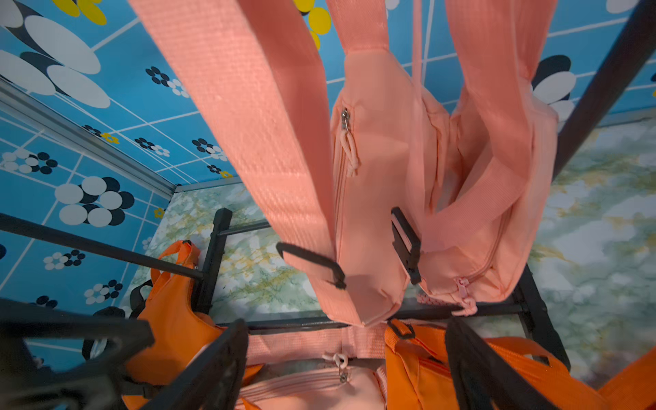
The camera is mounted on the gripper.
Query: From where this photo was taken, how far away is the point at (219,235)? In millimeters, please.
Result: 520 millimeters
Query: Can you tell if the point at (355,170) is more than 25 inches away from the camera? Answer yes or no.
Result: No
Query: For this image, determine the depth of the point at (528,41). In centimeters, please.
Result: 12.2 centimeters
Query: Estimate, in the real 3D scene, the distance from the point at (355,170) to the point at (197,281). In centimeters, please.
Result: 42.5 centimeters
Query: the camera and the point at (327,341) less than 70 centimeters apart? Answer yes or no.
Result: Yes
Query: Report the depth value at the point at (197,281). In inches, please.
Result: 18.8 inches
